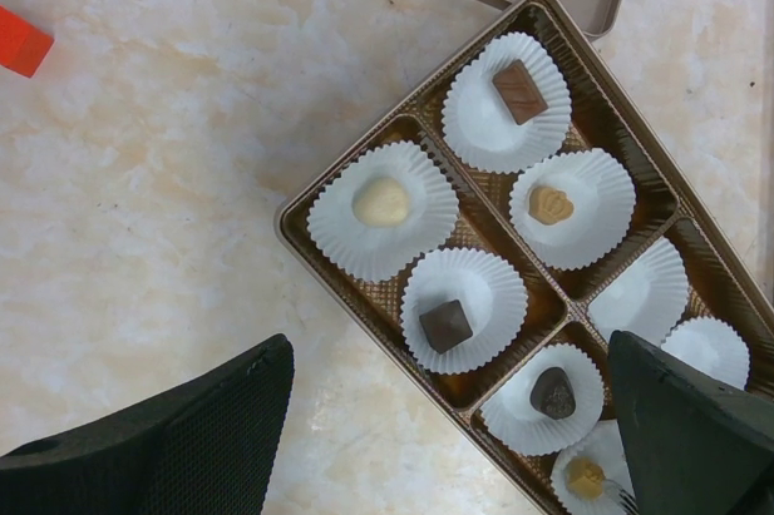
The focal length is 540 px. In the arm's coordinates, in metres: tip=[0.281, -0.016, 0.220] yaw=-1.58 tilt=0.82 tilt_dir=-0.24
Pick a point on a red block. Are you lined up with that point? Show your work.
Red block: pixel (3, 34)
Spot straight below the gripper: (377, 285)
Error right in the picture ≈ -0.185 m
Error up in the picture ≈ 0.129 m
Picture right, in the arm's axes = (cos(yaw), sin(yaw)) = (cos(-1.58), sin(-1.58)) = (-0.009, -1.000)
Picture up, in the arm's axes = (-sin(yaw), cos(yaw)) = (1.000, -0.009)
Move = error right · picture right + error up · picture up = -0.185 · (-0.009, -1.000) + 0.129 · (1.000, -0.009) = (0.131, 0.184) m
Goal = tip + move = (0.281, -0.016) + (0.131, 0.184) = (0.412, 0.168) m
Length of the move = √(0.131² + 0.184²) = 0.226 m
Lined up (within 0.02 m)? 0.226 ≥ 0.02, so no
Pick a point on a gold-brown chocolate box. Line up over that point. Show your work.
Gold-brown chocolate box: pixel (478, 227)
Spot straight below the gripper: (377, 285)
Error right in the picture ≈ 0.063 m
Error up in the picture ≈ 0.036 m
Picture right, in the arm's axes = (cos(yaw), sin(yaw)) = (cos(-1.58), sin(-1.58)) = (-0.009, -1.000)
Picture up, in the arm's axes = (-sin(yaw), cos(yaw)) = (1.000, -0.009)
Move = error right · picture right + error up · picture up = 0.063 · (-0.009, -1.000) + 0.036 · (1.000, -0.009) = (0.035, -0.063) m
Goal = tip + move = (0.281, -0.016) + (0.035, -0.063) = (0.316, -0.079) m
Length of the move = √(0.035² + (-0.063)²) = 0.072 m
Lined up to begin with (within 0.02 m)? 0.072 ≥ 0.02, so no
